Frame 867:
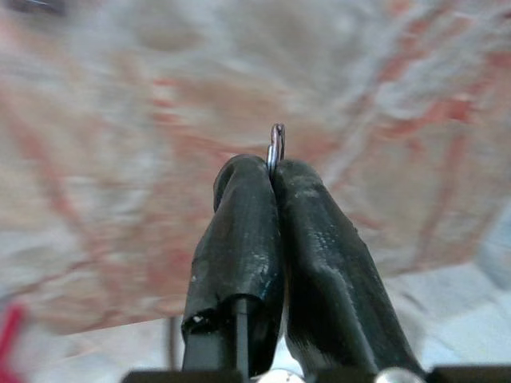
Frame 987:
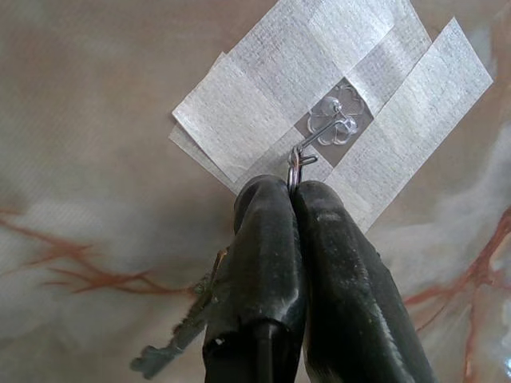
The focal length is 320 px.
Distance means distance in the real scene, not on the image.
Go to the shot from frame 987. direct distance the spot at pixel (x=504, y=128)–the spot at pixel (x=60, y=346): 8.1 inches
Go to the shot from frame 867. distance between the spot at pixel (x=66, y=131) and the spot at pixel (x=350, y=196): 14.7 inches
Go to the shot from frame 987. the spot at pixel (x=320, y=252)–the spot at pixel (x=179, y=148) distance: 2.6 inches
